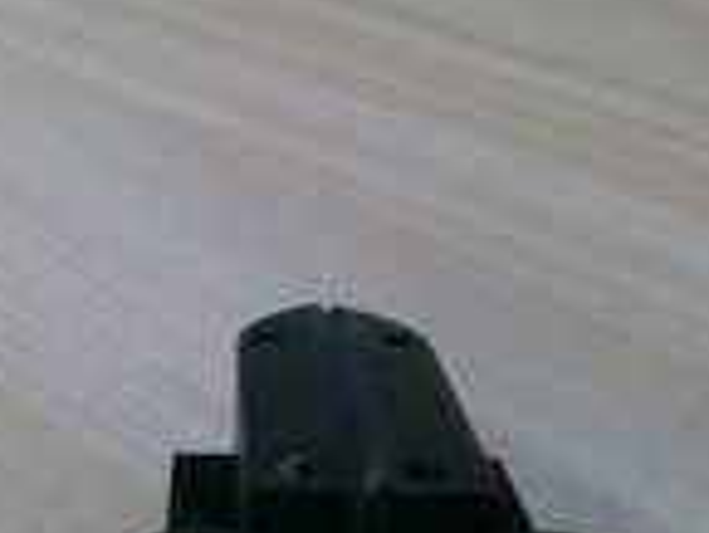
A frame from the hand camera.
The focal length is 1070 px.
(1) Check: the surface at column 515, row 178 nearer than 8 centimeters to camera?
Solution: no
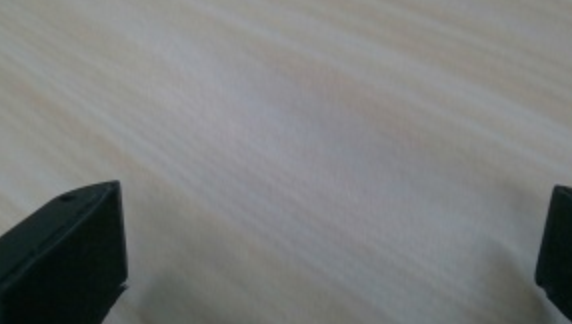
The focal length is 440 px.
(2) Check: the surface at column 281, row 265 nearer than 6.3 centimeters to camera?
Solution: no
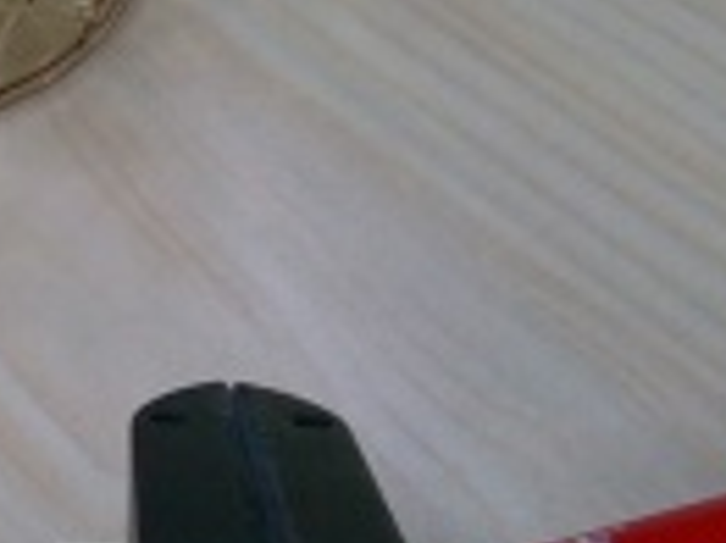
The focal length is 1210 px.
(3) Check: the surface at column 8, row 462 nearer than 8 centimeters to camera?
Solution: no
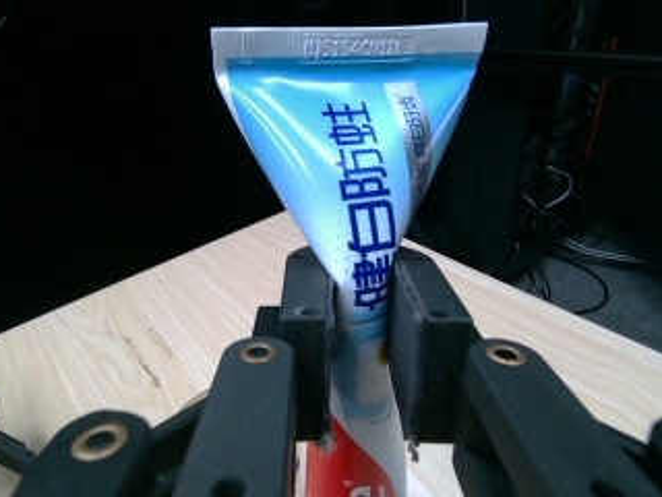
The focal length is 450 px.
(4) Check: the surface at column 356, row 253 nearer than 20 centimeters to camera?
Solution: yes
